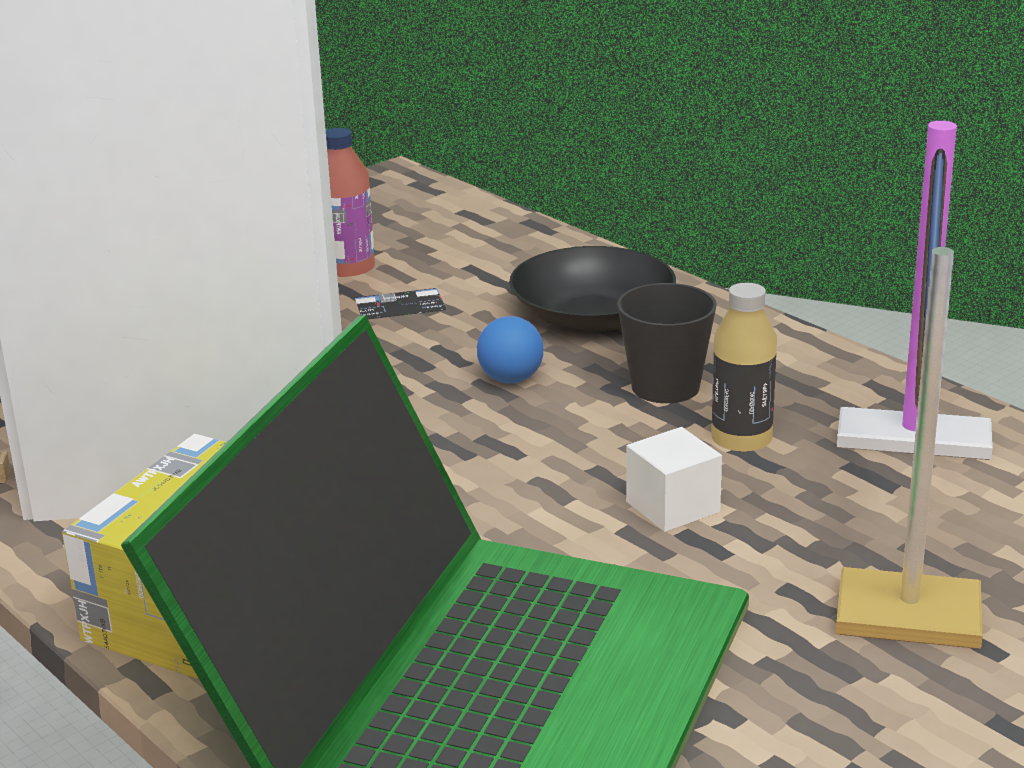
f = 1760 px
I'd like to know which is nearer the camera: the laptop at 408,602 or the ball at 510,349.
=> laptop
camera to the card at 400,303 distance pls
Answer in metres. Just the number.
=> 1.79
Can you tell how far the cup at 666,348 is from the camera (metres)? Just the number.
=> 1.56
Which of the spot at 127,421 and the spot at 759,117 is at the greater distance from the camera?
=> spot at 759,117
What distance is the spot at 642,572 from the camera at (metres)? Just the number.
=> 1.33
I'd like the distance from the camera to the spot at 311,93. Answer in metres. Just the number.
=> 1.30
